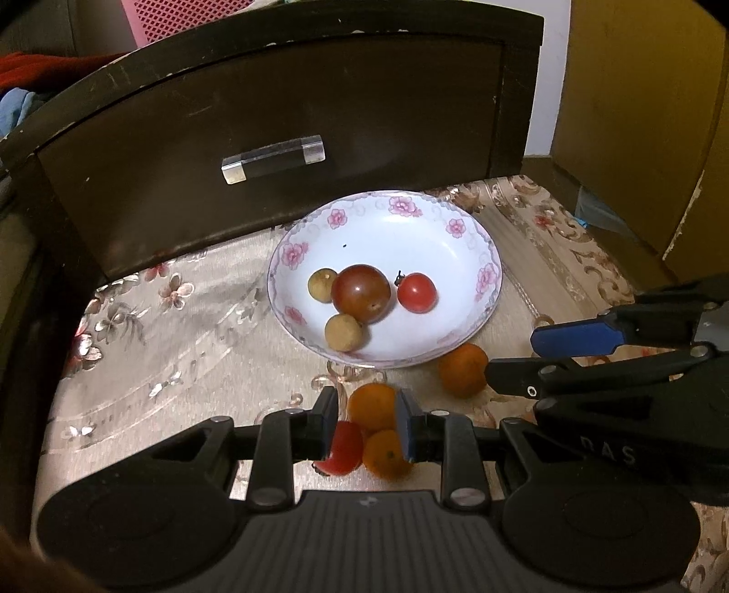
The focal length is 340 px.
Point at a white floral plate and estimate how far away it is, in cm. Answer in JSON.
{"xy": [393, 231], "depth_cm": 30.9}
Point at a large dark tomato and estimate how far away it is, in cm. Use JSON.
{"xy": [360, 289], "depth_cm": 23.1}
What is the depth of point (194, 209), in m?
0.284
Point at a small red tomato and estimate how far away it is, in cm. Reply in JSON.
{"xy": [416, 289], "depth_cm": 24.2}
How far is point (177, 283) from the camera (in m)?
0.298
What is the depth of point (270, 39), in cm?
18.8
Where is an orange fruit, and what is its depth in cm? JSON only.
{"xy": [461, 367], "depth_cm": 20.7}
